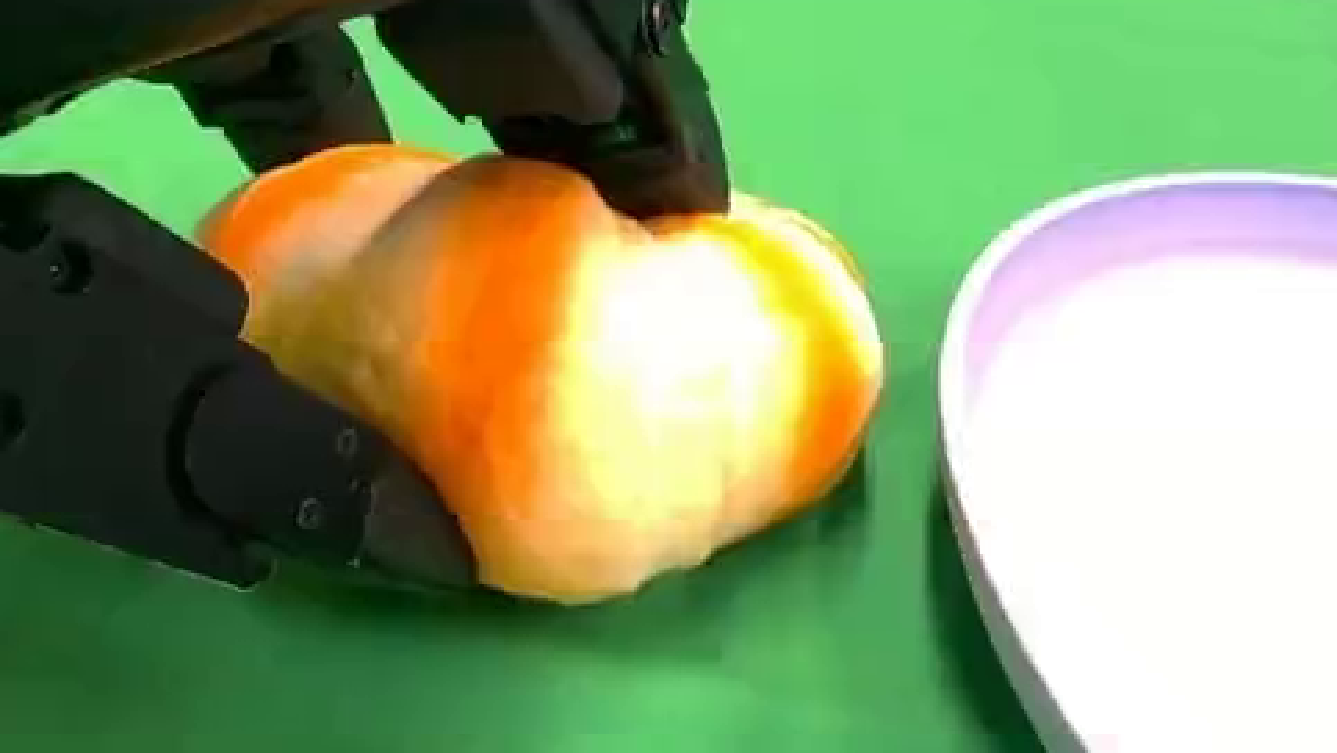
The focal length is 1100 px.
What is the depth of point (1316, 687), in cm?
14.2
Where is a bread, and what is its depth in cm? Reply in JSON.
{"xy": [560, 369], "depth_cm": 12.2}
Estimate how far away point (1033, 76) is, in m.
0.324
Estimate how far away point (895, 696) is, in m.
0.141
